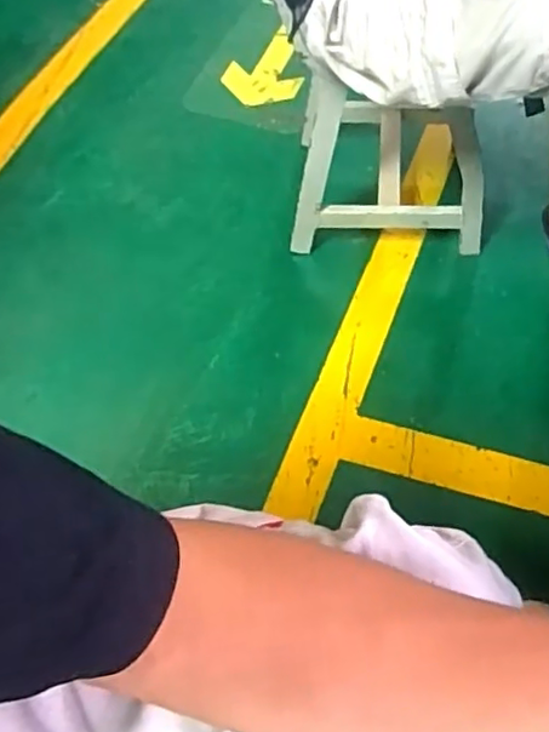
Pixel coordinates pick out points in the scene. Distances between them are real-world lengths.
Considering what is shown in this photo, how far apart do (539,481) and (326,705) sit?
0.938 metres

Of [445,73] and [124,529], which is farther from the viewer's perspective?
[445,73]

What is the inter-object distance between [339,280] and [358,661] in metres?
1.160

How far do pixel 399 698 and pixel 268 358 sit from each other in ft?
3.496

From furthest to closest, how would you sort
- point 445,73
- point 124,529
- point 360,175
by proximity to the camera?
1. point 360,175
2. point 445,73
3. point 124,529

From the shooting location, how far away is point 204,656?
0.907ft

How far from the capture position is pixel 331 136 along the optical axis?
45.35 inches

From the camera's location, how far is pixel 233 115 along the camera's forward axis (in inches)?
65.65

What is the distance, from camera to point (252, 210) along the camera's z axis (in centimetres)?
149.9

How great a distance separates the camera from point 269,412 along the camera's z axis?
1.253 m

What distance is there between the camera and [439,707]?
0.242 metres

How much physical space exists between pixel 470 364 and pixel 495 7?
701 millimetres

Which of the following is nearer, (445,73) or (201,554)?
(201,554)

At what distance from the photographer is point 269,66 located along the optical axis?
1708mm

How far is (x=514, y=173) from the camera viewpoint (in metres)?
1.414

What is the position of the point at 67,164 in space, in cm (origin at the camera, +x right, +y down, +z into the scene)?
(-41.3, -42.6, 159.1)

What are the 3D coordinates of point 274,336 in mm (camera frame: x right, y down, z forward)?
(14, -55, 1327)

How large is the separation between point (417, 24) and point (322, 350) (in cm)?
64.7

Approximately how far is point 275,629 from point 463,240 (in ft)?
3.854

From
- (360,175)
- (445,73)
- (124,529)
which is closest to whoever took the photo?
(124,529)

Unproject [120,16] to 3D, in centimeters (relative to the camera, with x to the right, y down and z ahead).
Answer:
(-38.2, -93.8, 199.4)

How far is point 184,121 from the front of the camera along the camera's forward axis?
65.33 inches
